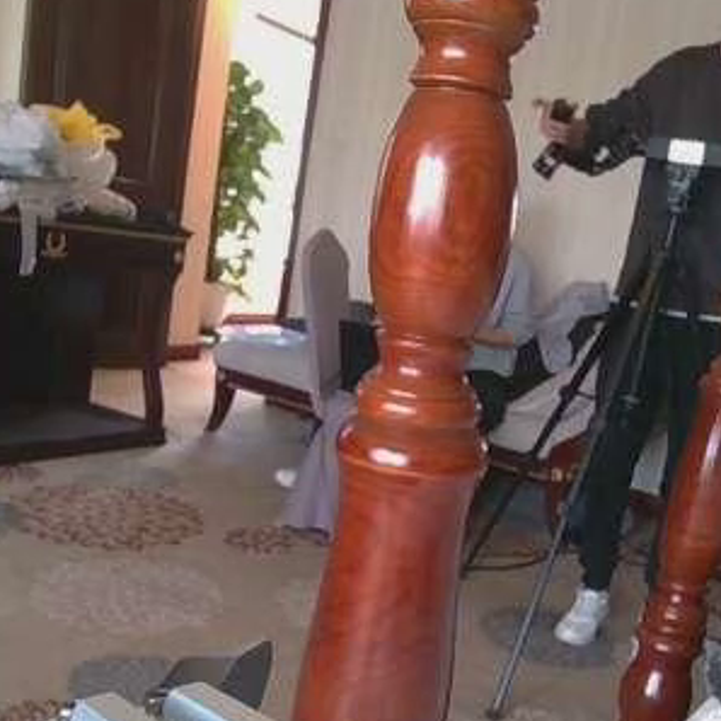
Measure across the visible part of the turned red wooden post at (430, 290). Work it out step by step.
Physical span ≈ 6.4 cm
Endpoints: (373, 282), (490, 300)
Span in the image = sqrt((490 - 373)^2 + (300 - 282)^2) = 118 px
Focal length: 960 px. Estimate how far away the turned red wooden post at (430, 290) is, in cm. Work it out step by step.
Distance from the camera = focal length * physical span / span in the image = 960 * 6.4 / 118 = 52.1 cm
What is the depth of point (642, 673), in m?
1.394
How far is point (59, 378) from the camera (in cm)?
359.8
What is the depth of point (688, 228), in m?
2.171
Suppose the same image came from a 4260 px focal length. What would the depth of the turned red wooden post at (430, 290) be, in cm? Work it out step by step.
Distance from the camera = focal length * physical span / span in the image = 4260 * 6.4 / 118 = 231.1 cm
